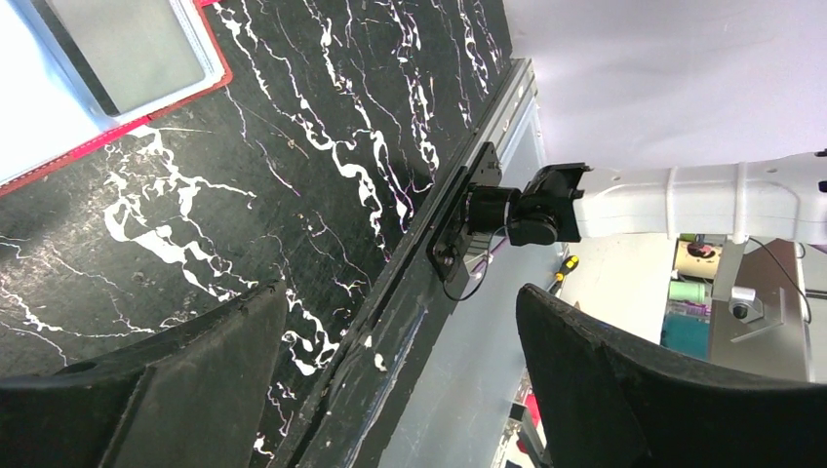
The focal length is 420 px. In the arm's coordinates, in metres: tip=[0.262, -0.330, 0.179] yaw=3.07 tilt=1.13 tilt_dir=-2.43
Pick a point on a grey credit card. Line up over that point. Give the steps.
Grey credit card: at (122, 38)
Where the gripper would land: (162, 239)
Error right in the picture ≈ -0.018 m
Error up in the picture ≈ 0.101 m
Picture right, in the arm's axes = (cos(yaw), sin(yaw)) = (cos(3.07), sin(3.07)) = (-0.997, 0.072)
Picture up, in the arm's axes = (-sin(yaw), cos(yaw)) = (-0.072, -0.997)
Move = error right × picture right + error up × picture up = -0.018 × (-0.997, 0.072) + 0.101 × (-0.072, -0.997) = (0.011, -0.102) m
New position = tip + move = (0.262, -0.330) + (0.011, -0.102) = (0.273, -0.432) m
Distance to move = √(0.011² + (-0.102)²) = 0.103 m
Lined up before the move (within 0.02 m)? 0.103 ≥ 0.02, so no
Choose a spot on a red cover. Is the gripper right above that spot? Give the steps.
Red cover: at (110, 136)
Where the gripper would land: (162, 239)
Error right in the picture ≈ -0.022 m
Error up in the picture ≈ 0.057 m
Picture right, in the arm's axes = (cos(yaw), sin(yaw)) = (cos(3.07), sin(3.07)) = (-0.997, 0.072)
Picture up, in the arm's axes = (-sin(yaw), cos(yaw)) = (-0.072, -0.997)
Move = error right × picture right + error up × picture up = -0.022 × (-0.997, 0.072) + 0.057 × (-0.072, -0.997) = (0.018, -0.058) m
New position = tip + move = (0.262, -0.330) + (0.018, -0.058) = (0.280, -0.388) m
Distance to move = √(0.018² + (-0.058)²) = 0.061 m
Lined up (within 0.02 m)? 0.061 ≥ 0.02, so no
